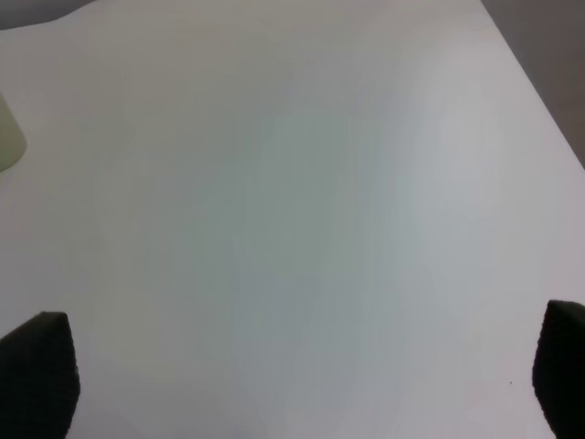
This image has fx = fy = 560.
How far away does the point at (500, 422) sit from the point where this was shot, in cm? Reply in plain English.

Roughly 35.6 centimetres.

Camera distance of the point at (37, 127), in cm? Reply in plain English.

About 51.2 centimetres from the camera.

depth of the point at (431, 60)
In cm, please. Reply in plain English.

The point at (431, 60) sits about 58.7 centimetres away.

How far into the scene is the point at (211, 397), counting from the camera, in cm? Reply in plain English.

Roughly 35.9 centimetres.

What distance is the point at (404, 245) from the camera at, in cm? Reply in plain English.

Close to 43.9 centimetres.

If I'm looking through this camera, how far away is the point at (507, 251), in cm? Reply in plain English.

Close to 43.8 centimetres.

